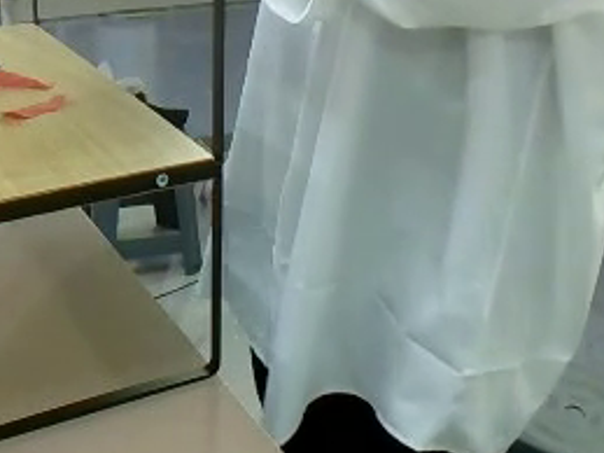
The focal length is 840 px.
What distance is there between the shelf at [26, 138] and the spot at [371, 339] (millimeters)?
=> Somewhere around 298 mm.
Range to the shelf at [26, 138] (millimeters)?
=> Roughly 514 mm.
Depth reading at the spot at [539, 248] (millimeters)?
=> Roughly 549 mm from the viewpoint.
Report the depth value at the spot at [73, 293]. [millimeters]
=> 661 mm.
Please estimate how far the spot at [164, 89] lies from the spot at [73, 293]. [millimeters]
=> It's about 2730 mm.
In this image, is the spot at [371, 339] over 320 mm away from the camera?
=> Yes
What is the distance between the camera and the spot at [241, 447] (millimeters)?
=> 513 mm or so.
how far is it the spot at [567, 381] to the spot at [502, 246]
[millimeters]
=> Looks like 921 mm.
